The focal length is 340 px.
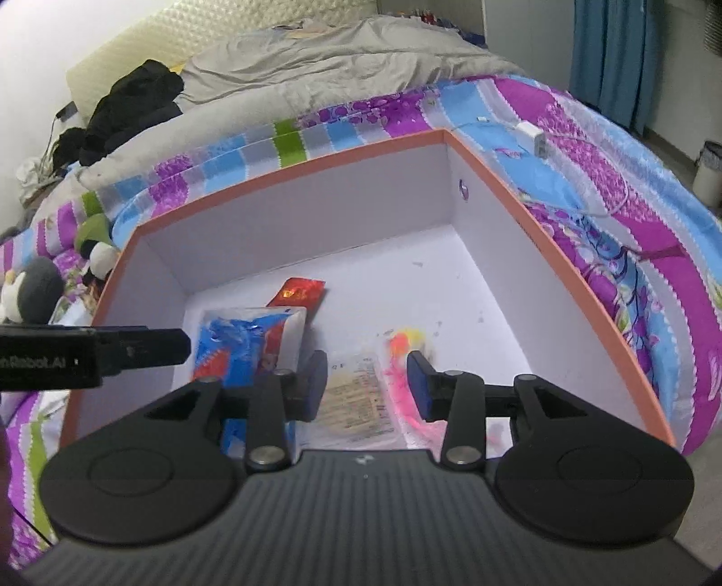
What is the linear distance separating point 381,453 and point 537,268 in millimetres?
169

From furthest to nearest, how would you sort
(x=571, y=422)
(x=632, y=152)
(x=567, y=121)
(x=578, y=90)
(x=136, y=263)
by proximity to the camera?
(x=578, y=90) → (x=567, y=121) → (x=632, y=152) → (x=136, y=263) → (x=571, y=422)

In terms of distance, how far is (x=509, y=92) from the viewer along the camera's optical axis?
1.654 feet

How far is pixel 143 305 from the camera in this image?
284 millimetres

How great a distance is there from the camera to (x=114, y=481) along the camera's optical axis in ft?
0.138

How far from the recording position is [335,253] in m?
0.368

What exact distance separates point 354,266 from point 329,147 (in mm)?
283

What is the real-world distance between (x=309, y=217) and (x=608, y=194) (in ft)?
1.194

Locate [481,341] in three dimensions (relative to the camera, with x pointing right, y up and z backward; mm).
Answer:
(96, -49, -264)

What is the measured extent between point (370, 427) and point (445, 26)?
189.5 cm

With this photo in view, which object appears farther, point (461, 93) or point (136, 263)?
point (461, 93)

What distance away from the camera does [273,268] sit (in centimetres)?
37.1

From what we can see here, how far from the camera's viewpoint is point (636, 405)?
10.5cm

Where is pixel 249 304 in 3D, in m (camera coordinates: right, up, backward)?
(-0.126, -0.024, -0.347)

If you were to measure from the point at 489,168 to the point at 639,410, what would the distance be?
7.27 inches

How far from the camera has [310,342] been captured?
0.978 feet

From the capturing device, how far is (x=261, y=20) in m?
1.301

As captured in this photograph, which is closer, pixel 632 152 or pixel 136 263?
pixel 136 263

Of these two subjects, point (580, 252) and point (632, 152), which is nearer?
point (580, 252)

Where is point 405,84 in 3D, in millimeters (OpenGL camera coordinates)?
(81, 398, -589)

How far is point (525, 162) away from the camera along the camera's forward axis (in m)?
0.415

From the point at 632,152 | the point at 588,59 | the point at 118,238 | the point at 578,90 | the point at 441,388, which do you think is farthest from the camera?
the point at 578,90

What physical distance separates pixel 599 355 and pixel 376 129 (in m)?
0.521
